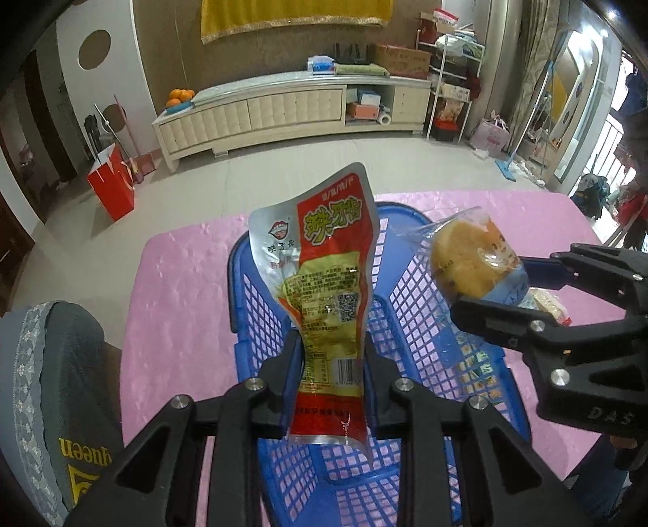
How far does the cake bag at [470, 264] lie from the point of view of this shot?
Approx. 11.1cm

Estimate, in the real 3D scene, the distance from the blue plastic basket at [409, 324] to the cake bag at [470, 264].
Approx. 16.2cm

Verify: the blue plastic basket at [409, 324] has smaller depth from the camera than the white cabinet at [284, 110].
Yes

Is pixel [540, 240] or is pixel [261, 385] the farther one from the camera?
Pixel [540, 240]

